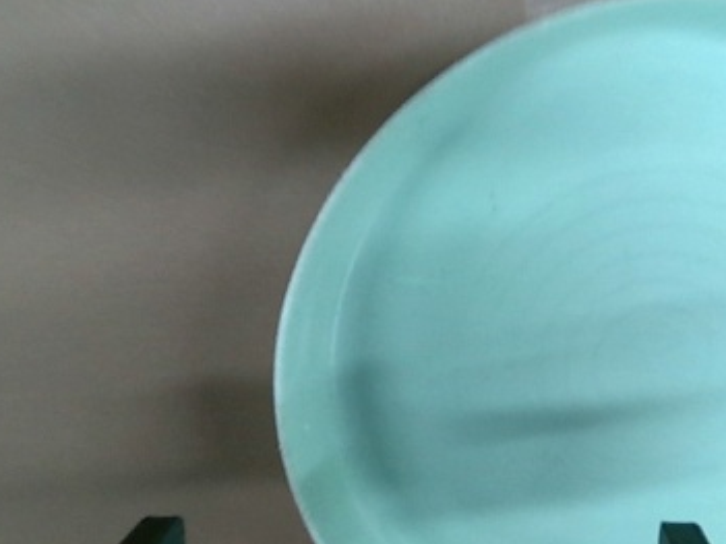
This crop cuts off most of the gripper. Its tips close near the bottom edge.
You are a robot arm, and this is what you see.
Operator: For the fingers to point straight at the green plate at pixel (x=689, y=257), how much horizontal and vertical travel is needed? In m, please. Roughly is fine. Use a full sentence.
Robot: The end effector points straight at the green plate after shifting 0.07 metres to the right and 0.05 metres up.
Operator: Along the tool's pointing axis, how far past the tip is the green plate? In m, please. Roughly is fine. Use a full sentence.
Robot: Counting only the direction the gripper points, the green plate is ahead of the jaw tips by 0.05 metres.
